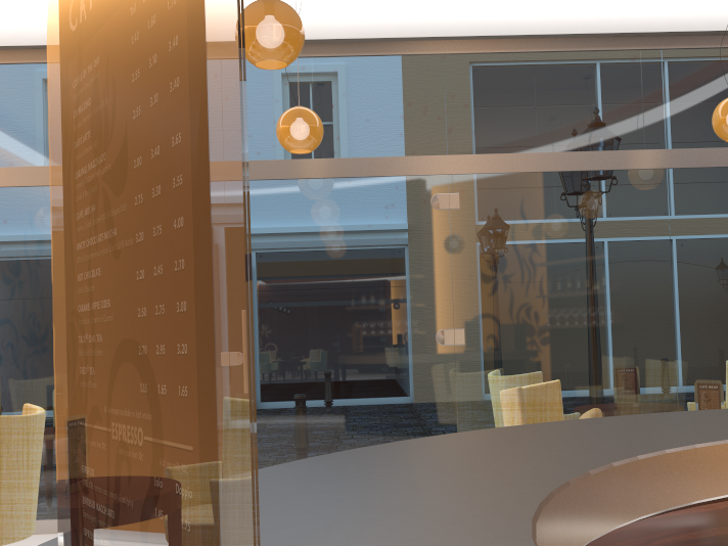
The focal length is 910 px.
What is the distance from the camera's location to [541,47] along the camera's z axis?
6.77 metres

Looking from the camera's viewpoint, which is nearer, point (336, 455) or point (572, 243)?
point (336, 455)

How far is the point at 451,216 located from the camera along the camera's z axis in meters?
6.68

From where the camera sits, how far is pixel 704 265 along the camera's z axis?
6653mm

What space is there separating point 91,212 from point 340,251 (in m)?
6.23

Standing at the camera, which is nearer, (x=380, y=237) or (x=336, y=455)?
(x=336, y=455)

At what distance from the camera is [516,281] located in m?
6.65

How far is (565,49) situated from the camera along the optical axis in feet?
22.2

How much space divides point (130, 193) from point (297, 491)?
89cm

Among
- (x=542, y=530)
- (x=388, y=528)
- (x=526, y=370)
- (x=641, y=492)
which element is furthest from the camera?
(x=526, y=370)

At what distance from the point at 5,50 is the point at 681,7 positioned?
16.3ft

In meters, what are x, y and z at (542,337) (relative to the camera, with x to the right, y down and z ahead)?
(1.31, 0.48, 6.62)

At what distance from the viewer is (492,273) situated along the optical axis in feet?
21.8

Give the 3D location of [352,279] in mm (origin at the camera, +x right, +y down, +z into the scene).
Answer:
(-85, 50, 6647)

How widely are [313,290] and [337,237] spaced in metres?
0.43

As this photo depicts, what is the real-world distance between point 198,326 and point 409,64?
664 cm

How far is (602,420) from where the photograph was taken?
2003 mm

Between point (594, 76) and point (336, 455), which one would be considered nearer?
point (336, 455)

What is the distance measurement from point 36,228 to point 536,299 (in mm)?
3670

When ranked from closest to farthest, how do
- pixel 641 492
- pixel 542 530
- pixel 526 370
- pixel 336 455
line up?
pixel 542 530, pixel 641 492, pixel 336 455, pixel 526 370

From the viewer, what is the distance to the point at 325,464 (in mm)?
1465

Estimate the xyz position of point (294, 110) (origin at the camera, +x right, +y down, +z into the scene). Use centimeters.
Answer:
(-42, -100, 567)

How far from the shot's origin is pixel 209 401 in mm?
308
